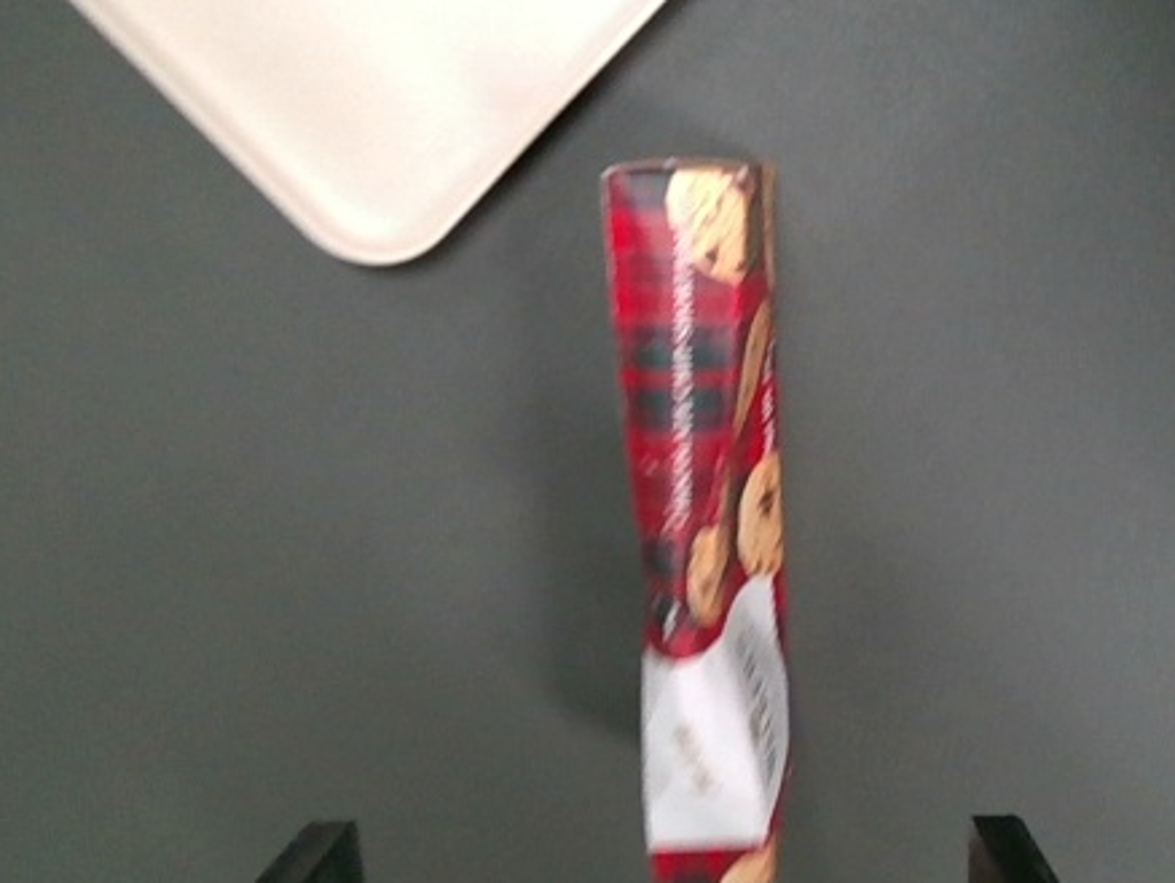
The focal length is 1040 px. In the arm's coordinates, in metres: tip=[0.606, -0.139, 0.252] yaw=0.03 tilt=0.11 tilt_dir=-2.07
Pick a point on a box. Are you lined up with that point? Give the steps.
Box: pixel (704, 505)
Spot straight below the gripper: (719, 526)
Gap right in the image ≈ -0.004 m
Gap up in the image ≈ 0.008 m
Image right, in the arm's axes = (cos(yaw), sin(yaw)) = (cos(0.03), sin(0.03)) = (1.000, 0.030)
Image up, in the arm's axes = (-sin(yaw), cos(yaw)) = (-0.030, 1.000)
Move = gap right · image right + gap up · image up = -0.004 · (1.000, 0.030) + 0.008 · (-0.030, 1.000) = (-0.004, 0.008) m
Goal = tip + move = (0.606, -0.139) + (-0.004, 0.008) = (0.602, -0.131) m
Distance to move = √((-0.004)² + 0.008²) = 0.009 m
Lined up (within 0.02 m)? 0.009 < 0.02, so yes
